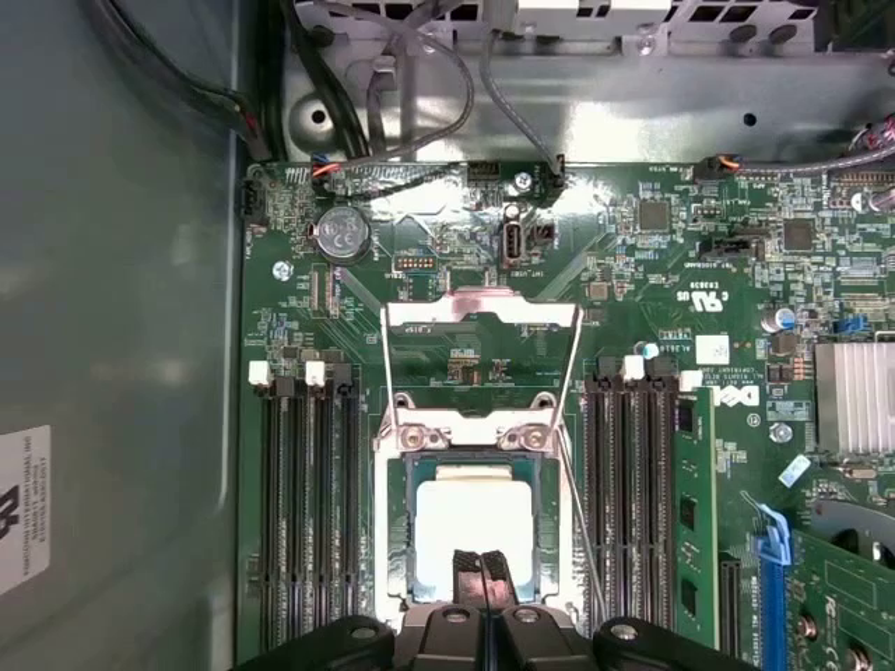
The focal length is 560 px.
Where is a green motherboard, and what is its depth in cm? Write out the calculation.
Pixel: (688, 297)
Endpoints: (240, 410), (822, 418)
Span in pixels = √((822 − 240)² + (418 − 410)²) = 582 px
Physical span ≈ 22.7 cm
Depth = focal length × physical span / span in pixels = 560 × 22.7 / 582 = 21.8 cm
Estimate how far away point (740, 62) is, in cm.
23.7
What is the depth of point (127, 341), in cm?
14.5
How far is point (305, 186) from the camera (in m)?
0.220
